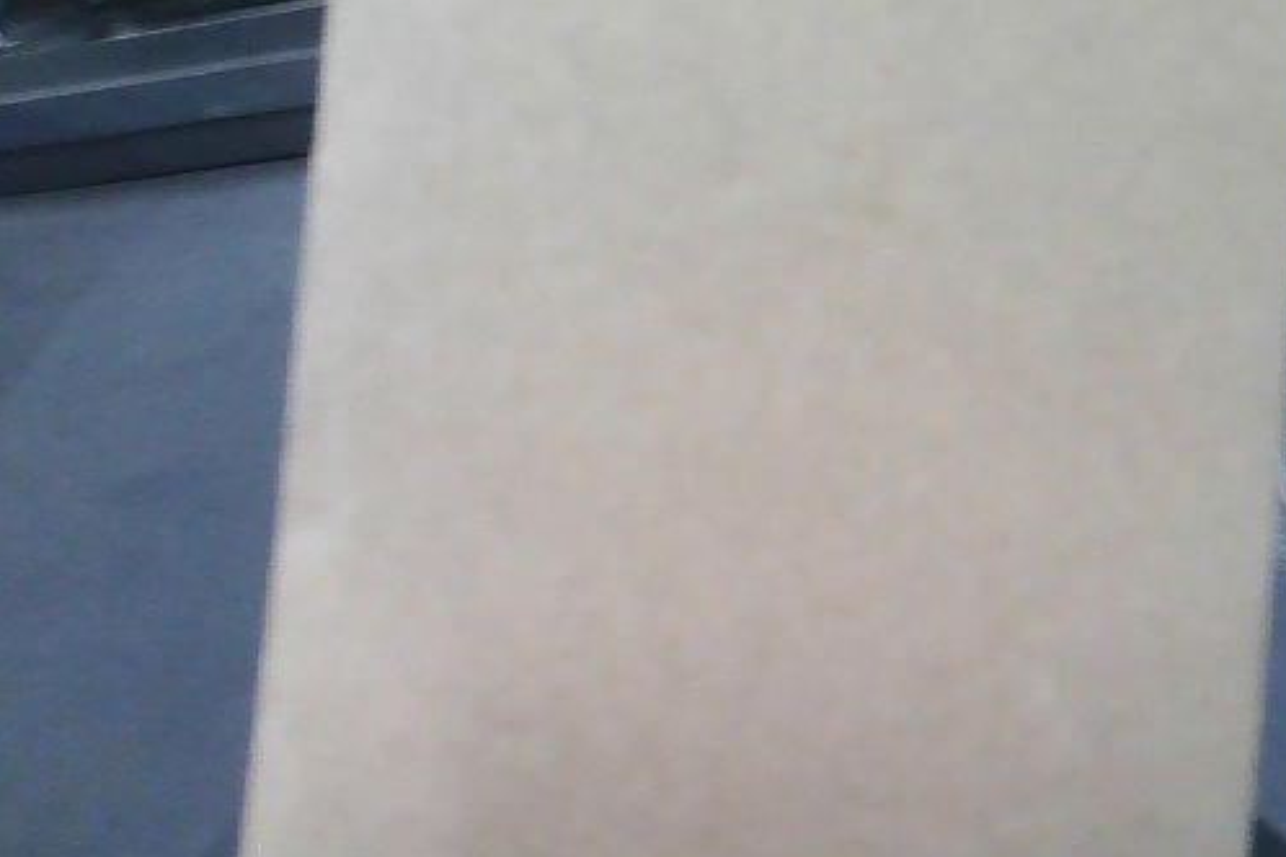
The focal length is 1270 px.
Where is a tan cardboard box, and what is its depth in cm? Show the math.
Pixel: (778, 538)
Edges: (278, 491), (1269, 577)
Size in pixels = √((1269 - 278)² + (577 - 491)²) = 995 px
Physical size ≈ 5.7 cm
Depth = focal length · physical size / size in pixels = 1270 · 5.7 / 995 = 7.3 cm
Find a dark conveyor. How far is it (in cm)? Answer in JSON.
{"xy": [55, 558], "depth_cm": 64.6}
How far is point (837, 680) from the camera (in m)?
0.072
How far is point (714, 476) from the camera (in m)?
0.073
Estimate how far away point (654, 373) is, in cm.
7.4
